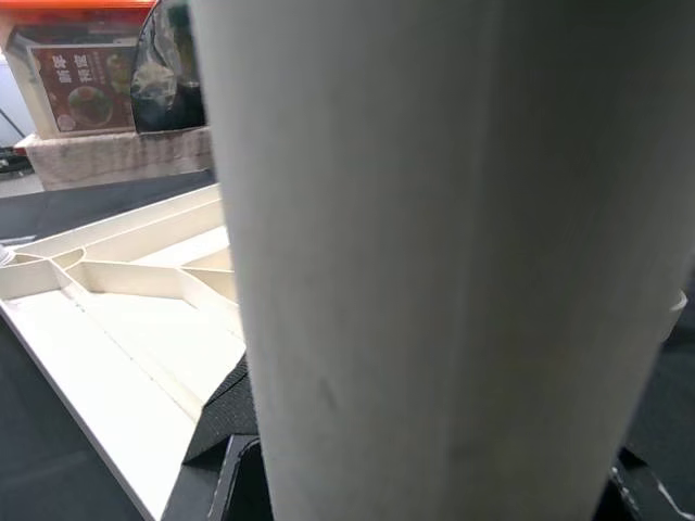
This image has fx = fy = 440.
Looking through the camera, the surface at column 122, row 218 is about 46 cm away.
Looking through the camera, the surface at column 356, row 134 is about 4 cm away.
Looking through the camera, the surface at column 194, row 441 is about 7 cm away.
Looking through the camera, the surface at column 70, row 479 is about 26 cm away.
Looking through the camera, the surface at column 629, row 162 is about 4 cm away.
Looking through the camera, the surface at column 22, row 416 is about 31 cm away.
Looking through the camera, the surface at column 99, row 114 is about 102 cm away.
